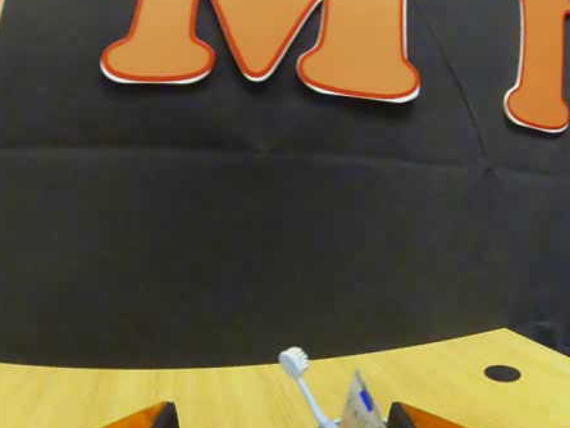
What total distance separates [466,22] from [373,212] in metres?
0.307

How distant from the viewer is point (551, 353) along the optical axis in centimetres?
48.0

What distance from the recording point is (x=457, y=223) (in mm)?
491

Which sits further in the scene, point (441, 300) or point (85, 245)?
point (441, 300)

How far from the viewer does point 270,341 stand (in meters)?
0.464

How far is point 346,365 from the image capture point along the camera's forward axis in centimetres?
47.0

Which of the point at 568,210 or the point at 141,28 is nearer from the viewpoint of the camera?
the point at 141,28

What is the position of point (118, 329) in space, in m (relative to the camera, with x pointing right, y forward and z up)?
(-0.186, 0.414, -0.146)

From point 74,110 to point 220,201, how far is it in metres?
0.187

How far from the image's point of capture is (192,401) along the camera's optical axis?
392 mm

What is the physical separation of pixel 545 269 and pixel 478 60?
0.350 meters

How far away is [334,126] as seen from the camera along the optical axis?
42.9 centimetres

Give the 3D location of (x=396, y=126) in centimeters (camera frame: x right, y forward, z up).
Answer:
(12.7, 44.6, 11.4)

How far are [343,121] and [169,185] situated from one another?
0.200 m

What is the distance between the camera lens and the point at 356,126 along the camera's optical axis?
43.5 centimetres

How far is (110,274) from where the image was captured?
40.3cm
